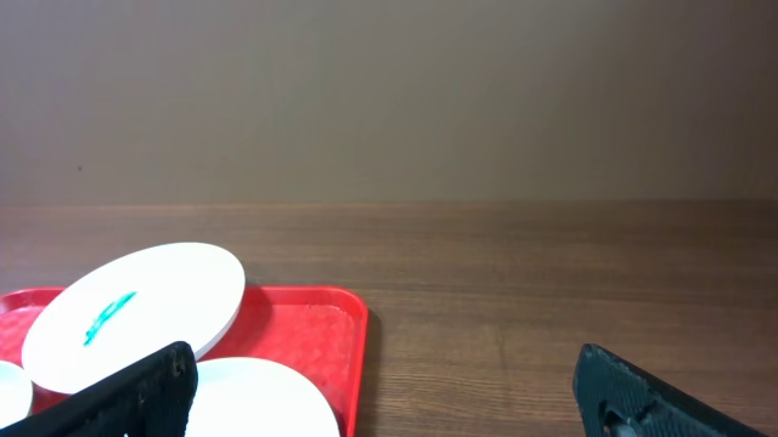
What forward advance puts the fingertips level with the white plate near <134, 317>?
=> 9.0 in
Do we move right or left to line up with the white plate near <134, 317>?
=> left
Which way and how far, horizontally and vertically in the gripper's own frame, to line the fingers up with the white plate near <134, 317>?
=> left by 9.6 in, down by 6.8 in
